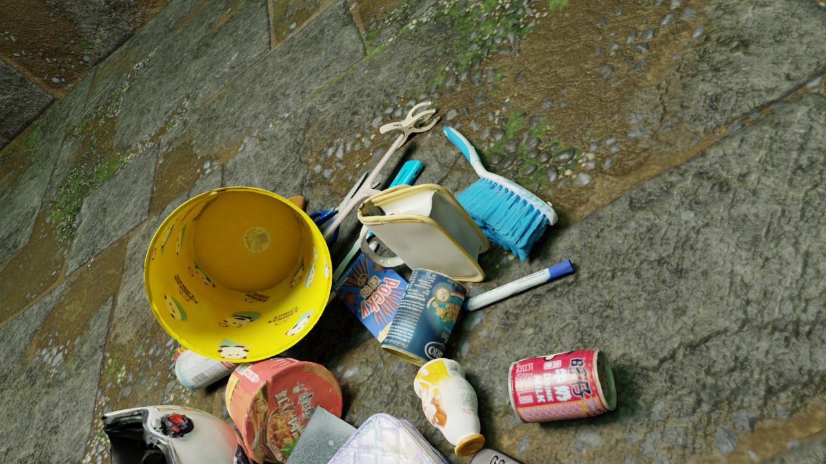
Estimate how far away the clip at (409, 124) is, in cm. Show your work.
Endpoints: (380, 133), (431, 101)
Actual size ≈ 10.1 cm
Size in pixels = sqrt((431 - 380)^2 + (133 - 101)^2) = 60 px
Focal length ≈ 590 px
Depth = focal length * actual size / size in pixels = 590 * 10.1 / 60 = 99.3 cm
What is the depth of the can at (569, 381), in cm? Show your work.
Endpoints: (509, 395), (614, 379)
Actual size ≈ 10.9 cm
Size in pixels = sqrt((614 - 509)^2 + (395 - 379)^2) = 106 px
Depth = focal length * actual size / size in pixels = 590 * 10.9 / 106 = 60.7 cm
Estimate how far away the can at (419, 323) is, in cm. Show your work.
Endpoints: (444, 274), (406, 361)
Actual size ≈ 12.0 cm
Size in pixels = sqrt((444 - 406)^2 + (361 - 274)^2) = 95 px
Depth = focal length * actual size / size in pixels = 590 * 12.0 / 95 = 74.5 cm
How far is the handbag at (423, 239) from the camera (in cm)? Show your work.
Endpoints: (357, 215), (488, 240)
Actual size ≈ 17.6 cm
Size in pixels = sqrt((488 - 357)^2 + (240 - 215)^2) = 133 px
Depth = focal length * actual size / size in pixels = 590 * 17.6 / 133 = 78.1 cm
